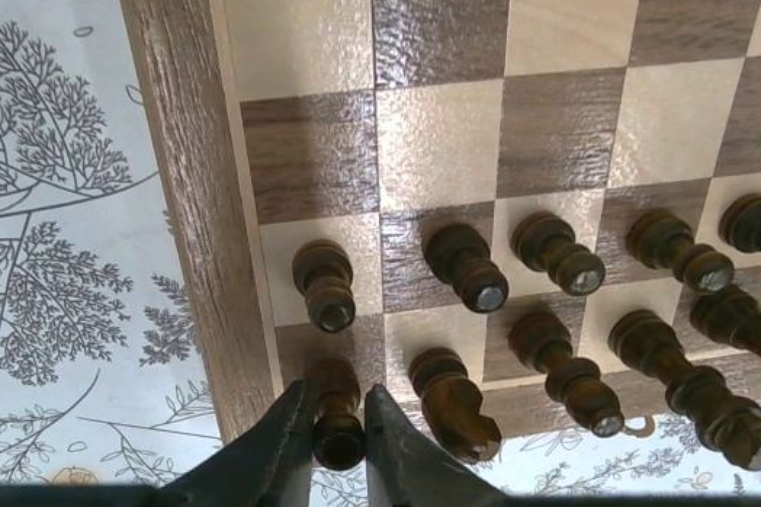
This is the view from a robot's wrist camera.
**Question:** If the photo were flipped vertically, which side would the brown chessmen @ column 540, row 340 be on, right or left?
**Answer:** right

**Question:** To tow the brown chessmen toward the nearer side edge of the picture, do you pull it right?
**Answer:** yes

